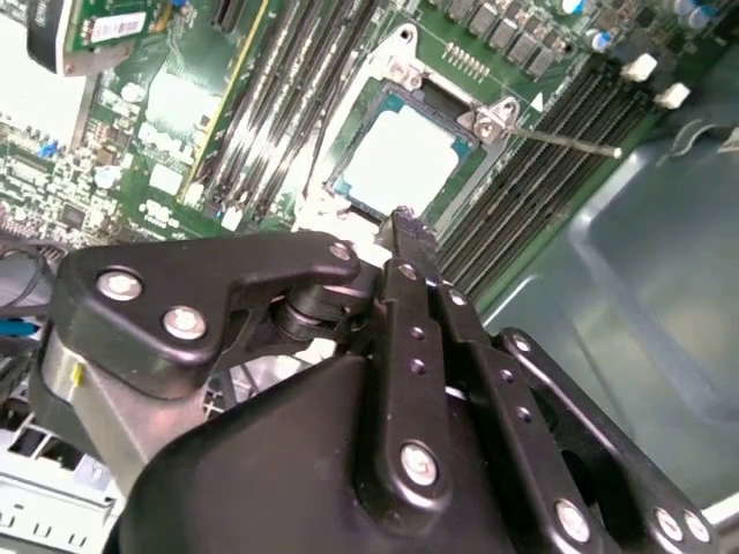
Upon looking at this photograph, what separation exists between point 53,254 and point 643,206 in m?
0.299

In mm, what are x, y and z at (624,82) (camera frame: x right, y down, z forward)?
(109, -82, 193)

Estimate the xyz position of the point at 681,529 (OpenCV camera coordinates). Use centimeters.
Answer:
(5.5, 4.5, 8.0)

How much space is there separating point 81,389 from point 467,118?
18.5 cm

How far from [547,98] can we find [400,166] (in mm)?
72

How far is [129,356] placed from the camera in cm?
6.5

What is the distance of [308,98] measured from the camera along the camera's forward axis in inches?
7.98

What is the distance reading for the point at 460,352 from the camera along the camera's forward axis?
10.3 cm

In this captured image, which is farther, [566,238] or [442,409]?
[566,238]

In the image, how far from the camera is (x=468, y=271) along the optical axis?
0.250 m

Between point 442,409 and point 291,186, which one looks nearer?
point 442,409

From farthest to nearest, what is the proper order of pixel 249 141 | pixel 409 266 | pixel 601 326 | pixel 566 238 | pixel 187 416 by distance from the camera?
pixel 566 238 > pixel 249 141 > pixel 601 326 > pixel 409 266 > pixel 187 416

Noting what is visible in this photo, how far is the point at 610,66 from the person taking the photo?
0.183 m

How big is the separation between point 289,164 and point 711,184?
0.176 m

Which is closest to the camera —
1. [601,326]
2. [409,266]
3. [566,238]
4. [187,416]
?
[187,416]

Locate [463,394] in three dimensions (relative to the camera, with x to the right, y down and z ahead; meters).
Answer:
(0.020, 0.025, 0.094)

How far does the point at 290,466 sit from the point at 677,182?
19.9cm

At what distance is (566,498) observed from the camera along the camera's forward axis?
6.8 centimetres

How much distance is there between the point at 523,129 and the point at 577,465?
0.455 feet

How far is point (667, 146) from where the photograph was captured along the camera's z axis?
0.202 m

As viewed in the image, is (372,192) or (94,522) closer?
(372,192)

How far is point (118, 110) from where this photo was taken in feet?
0.684

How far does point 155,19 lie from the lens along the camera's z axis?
172 millimetres
